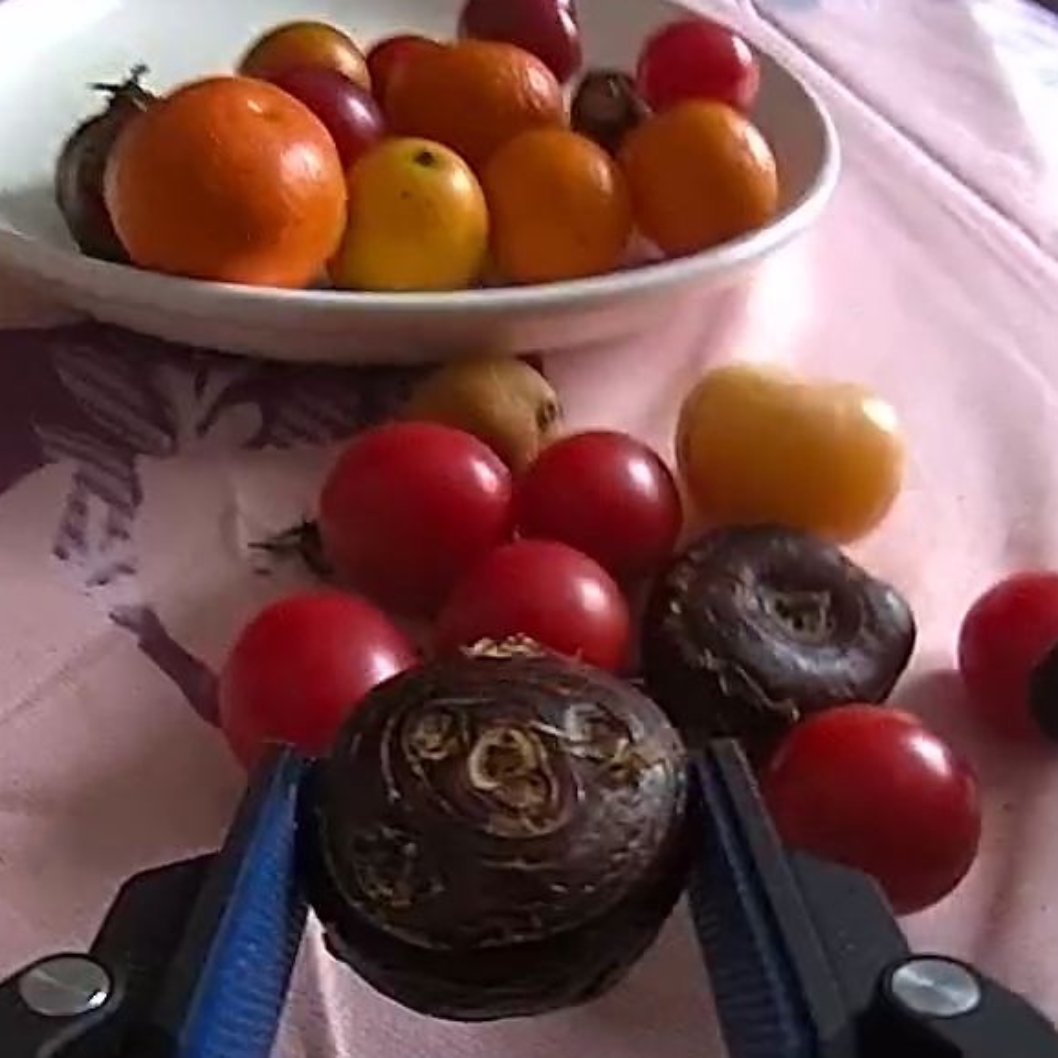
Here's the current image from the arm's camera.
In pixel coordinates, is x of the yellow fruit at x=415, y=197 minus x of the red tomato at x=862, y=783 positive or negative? Negative
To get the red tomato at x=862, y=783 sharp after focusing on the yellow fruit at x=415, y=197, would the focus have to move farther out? No
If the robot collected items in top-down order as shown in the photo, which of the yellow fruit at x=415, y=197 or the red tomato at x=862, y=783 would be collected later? The red tomato
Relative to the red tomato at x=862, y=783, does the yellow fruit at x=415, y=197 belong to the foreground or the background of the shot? The background
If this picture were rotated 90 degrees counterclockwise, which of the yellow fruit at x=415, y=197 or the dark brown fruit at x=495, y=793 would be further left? The yellow fruit
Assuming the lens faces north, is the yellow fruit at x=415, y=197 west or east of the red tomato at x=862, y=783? West
